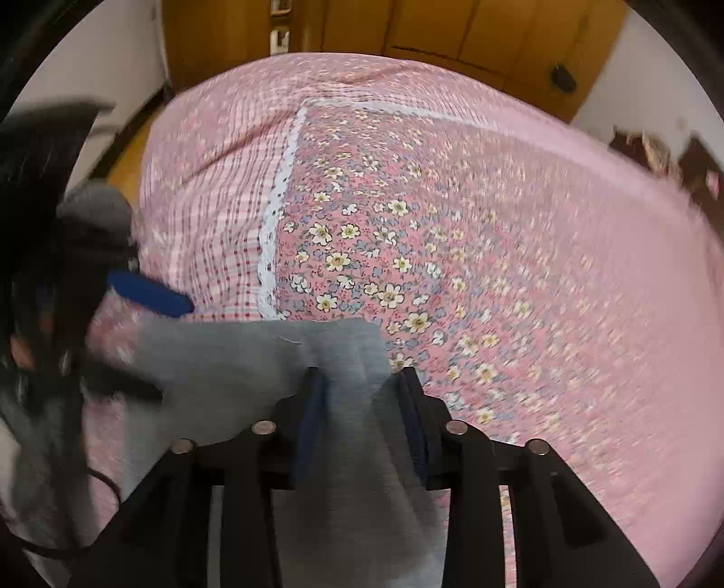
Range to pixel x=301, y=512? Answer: about 10.6 centimetres
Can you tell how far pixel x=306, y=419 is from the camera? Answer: about 8.9 centimetres
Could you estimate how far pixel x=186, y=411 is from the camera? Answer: about 11.9 centimetres
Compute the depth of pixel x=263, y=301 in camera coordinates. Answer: about 13.4 centimetres
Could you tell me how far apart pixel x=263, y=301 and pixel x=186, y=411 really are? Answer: about 7.5 centimetres
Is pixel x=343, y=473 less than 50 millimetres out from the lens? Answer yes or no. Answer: no
